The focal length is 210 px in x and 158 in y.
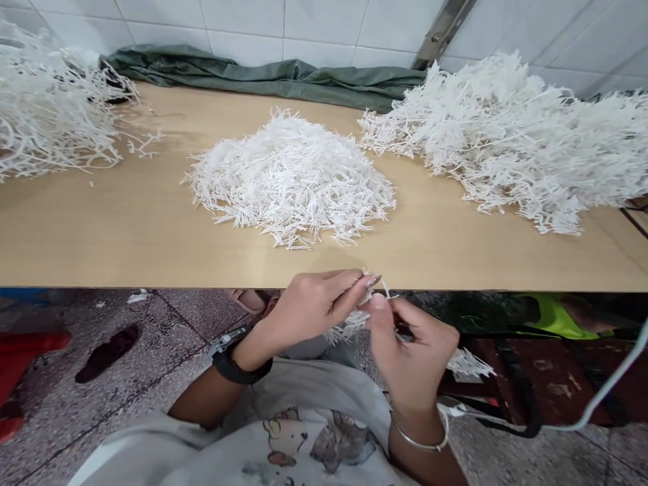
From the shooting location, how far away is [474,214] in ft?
1.277

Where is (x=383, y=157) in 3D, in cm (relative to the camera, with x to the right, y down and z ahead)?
(11.3, -22.2, 43.1)

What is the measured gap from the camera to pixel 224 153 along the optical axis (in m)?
0.297

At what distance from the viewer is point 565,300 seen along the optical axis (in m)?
1.164

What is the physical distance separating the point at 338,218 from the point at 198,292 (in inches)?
37.27

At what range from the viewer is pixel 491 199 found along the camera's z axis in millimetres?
402

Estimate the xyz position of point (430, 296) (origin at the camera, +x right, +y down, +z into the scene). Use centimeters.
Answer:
(53.8, 36.5, 115.9)

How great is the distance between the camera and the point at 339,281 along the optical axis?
179mm

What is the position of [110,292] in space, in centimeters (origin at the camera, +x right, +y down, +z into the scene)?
(-96.6, 29.2, 85.5)

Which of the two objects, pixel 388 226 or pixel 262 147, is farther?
pixel 388 226

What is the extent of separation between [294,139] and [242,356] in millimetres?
334

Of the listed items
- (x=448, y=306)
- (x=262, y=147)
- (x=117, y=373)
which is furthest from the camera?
(x=448, y=306)

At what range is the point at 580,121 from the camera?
0.374 m

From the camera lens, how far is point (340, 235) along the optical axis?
29.6 cm

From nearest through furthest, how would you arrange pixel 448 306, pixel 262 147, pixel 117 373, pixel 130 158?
pixel 262 147
pixel 130 158
pixel 117 373
pixel 448 306

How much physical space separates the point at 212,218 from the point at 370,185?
0.796 feet

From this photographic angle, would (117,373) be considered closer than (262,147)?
No

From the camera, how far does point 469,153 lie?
418 millimetres

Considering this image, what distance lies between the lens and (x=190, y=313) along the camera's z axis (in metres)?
0.868

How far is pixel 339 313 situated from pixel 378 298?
3.7 centimetres

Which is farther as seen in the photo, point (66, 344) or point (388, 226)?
point (66, 344)

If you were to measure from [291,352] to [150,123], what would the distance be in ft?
1.919

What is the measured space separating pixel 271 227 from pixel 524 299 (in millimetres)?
1659
